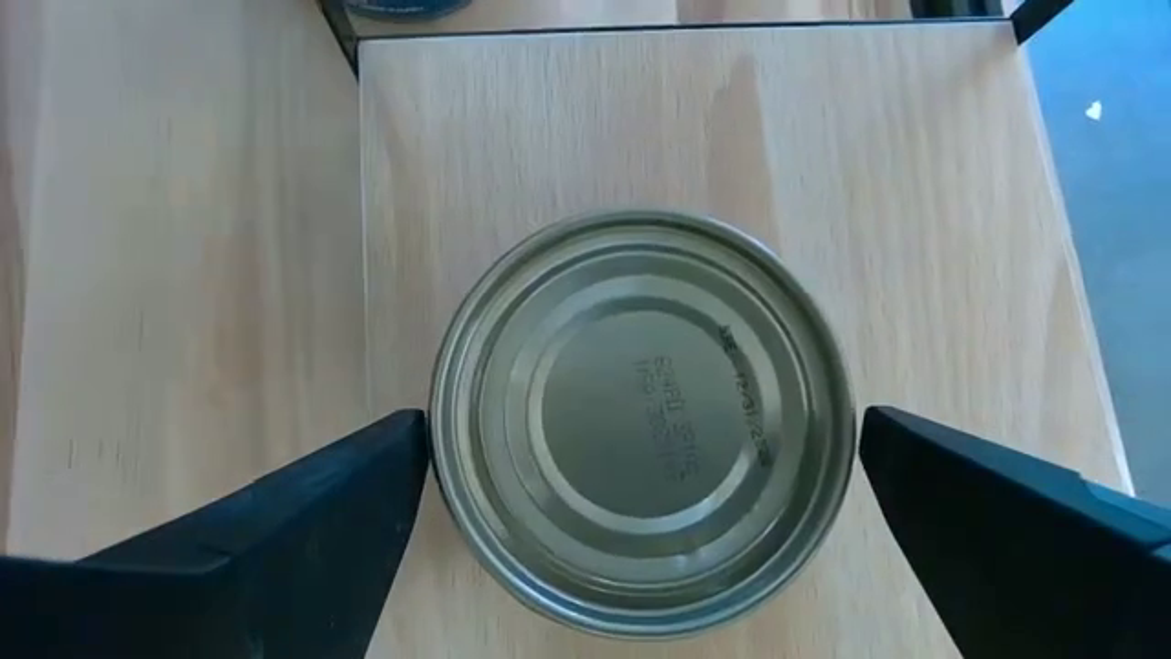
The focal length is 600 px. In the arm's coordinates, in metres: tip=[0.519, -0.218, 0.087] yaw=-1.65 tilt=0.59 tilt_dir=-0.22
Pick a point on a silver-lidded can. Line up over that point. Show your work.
Silver-lidded can: pixel (643, 421)
Going straight down, the gripper lands at: (652, 431)
Offset right in the image ≈ -0.001 m
Offset up in the image ≈ 0.002 m
Image right, in the arm's axes = (cos(yaw), sin(yaw)) = (cos(-1.65), sin(-1.65)) = (-0.079, -0.997)
Image up, in the arm's axes = (-sin(yaw), cos(yaw)) = (0.997, -0.079)
Move = offset right × image right + offset up × image up = -0.001 × (-0.079, -0.997) + 0.002 × (0.997, -0.079) = (0.002, 0.001) m
New position = tip + move = (0.519, -0.218) + (0.002, 0.001) = (0.521, -0.217) m
Distance to move = √(0.002² + 0.001²) = 0.002 m
Lined up before the move (within 0.02 m)? 0.002 < 0.02, so yes
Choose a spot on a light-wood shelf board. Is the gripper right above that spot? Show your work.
Light-wood shelf board: pixel (222, 275)
Going straight down, the gripper lands at: (652, 431)
Offset right in the image ≈ -0.126 m
Offset up in the image ≈ 0.053 m
Image right, in the arm's axes = (cos(yaw), sin(yaw)) = (cos(-1.65), sin(-1.65)) = (-0.079, -0.997)
Image up, in the arm's axes = (-sin(yaw), cos(yaw)) = (0.997, -0.079)
Move = offset right × image right + offset up × image up = -0.126 × (-0.079, -0.997) + 0.053 × (0.997, -0.079) = (0.063, 0.121) m
New position = tip + move = (0.519, -0.218) + (0.063, 0.121) = (0.582, -0.097) m
Distance to move = √(0.063² + 0.121²) = 0.136 m
Lined up (within 0.02 m)? 0.136 ≥ 0.02, so no
